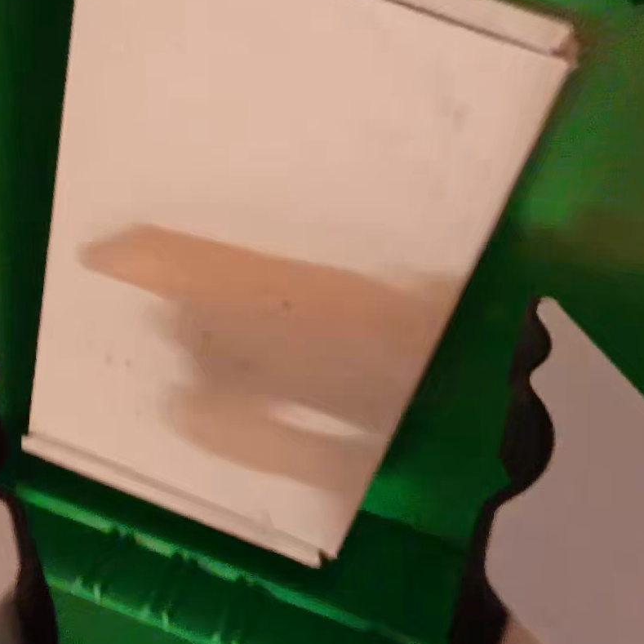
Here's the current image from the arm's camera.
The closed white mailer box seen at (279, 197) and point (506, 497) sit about 94 mm from each other.
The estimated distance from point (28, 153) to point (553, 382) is 142 mm.
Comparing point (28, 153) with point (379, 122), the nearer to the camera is point (379, 122).
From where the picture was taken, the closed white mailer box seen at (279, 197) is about 156 mm away.
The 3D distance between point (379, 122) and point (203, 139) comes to 41 mm.
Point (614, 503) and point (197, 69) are 119 mm apart.
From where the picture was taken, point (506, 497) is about 85 mm away.
